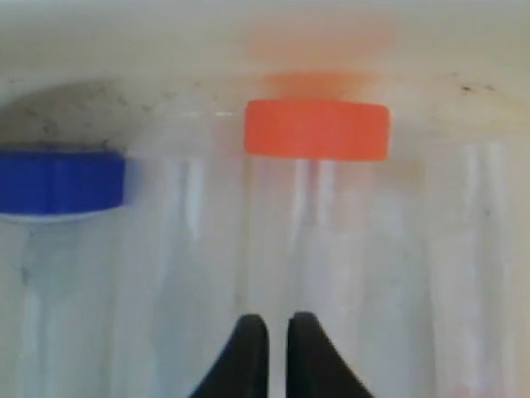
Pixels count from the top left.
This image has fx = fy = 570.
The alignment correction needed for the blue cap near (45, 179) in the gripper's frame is 5 cm left and 4 cm up.
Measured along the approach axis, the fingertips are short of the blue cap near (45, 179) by 1 cm.
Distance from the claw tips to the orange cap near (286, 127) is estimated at 5 cm.
